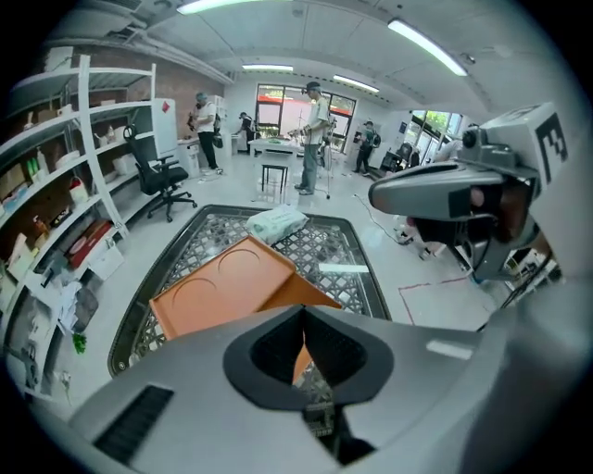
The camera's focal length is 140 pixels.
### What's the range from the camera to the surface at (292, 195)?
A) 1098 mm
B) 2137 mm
B)

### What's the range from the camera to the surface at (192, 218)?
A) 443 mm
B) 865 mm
A)

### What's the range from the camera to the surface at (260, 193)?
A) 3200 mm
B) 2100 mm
B)

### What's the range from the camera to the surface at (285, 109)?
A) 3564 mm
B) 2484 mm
A)

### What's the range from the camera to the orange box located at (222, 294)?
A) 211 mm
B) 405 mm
A)

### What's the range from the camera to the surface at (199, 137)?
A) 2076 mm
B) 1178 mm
A)

